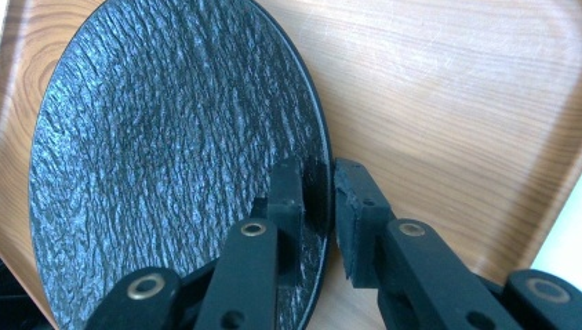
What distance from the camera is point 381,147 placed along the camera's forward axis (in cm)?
11.5

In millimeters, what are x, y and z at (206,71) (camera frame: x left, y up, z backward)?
(37, 41, -130)

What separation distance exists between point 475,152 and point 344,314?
7.8cm

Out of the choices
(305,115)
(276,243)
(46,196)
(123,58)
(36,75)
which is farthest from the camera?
(36,75)

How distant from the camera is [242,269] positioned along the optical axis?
0.188 feet

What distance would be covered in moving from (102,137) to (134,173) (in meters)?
0.03

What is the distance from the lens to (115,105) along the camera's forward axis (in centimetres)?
16.8

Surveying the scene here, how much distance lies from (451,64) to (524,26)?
0.02 metres

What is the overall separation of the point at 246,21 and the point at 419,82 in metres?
0.07

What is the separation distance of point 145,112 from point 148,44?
0.03 m

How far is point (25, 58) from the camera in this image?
252 mm

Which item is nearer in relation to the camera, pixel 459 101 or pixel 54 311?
pixel 459 101

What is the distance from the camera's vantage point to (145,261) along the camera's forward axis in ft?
0.51

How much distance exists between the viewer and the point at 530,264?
9.6 centimetres

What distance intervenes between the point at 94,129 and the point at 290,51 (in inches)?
5.34

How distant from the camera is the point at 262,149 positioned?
0.12 metres

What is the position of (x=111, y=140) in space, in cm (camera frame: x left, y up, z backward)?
(10.3, 1.4, -17.0)

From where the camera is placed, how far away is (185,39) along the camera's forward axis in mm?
135

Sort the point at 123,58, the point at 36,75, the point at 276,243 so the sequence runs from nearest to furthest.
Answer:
the point at 276,243 → the point at 123,58 → the point at 36,75

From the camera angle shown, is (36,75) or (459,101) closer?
(459,101)

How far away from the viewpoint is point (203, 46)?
12.9 centimetres

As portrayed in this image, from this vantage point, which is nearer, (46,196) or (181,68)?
(181,68)

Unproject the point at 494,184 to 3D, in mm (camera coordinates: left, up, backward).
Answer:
(-68, -6, -100)
